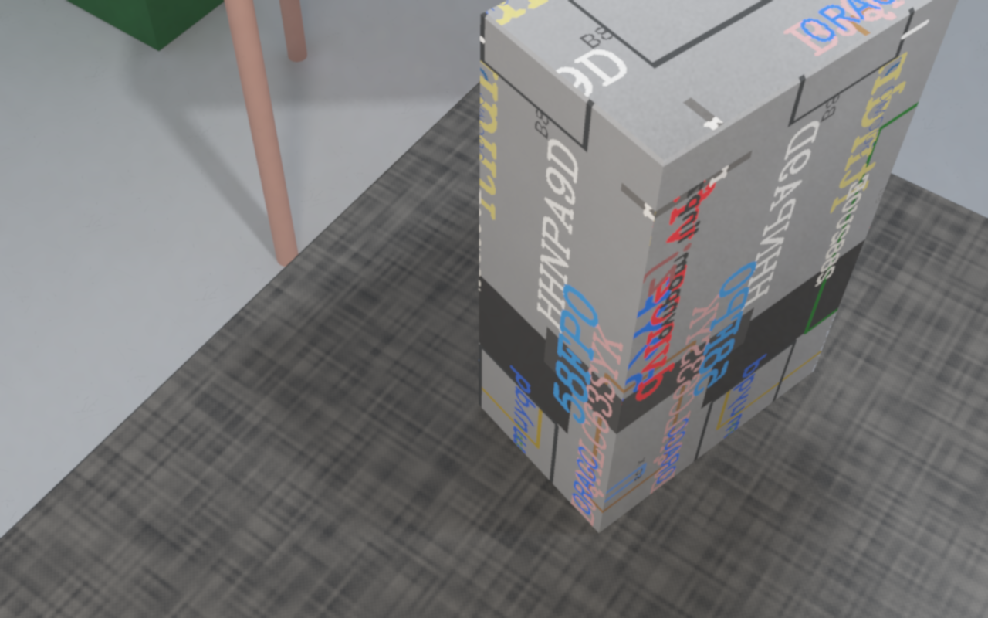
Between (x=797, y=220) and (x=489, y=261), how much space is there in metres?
0.09

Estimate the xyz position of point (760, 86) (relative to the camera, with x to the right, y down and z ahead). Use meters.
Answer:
(0.059, -0.050, 0.275)

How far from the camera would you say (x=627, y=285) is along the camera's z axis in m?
0.30

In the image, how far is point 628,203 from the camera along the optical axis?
0.917 feet

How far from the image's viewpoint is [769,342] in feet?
1.26

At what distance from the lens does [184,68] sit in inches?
69.67

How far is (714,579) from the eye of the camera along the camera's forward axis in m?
0.39

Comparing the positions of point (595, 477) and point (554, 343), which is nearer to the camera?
point (554, 343)

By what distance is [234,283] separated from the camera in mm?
1536

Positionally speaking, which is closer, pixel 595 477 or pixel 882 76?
pixel 882 76

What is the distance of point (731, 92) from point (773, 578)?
0.587 feet

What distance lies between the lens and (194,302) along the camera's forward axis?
4.977 feet

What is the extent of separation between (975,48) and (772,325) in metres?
1.62

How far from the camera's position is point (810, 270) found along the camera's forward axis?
36.4 centimetres

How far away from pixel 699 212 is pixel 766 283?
68 mm

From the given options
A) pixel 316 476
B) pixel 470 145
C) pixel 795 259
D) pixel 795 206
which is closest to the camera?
pixel 795 206

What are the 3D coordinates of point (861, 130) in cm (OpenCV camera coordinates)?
(9.5, -4.6, 31.9)
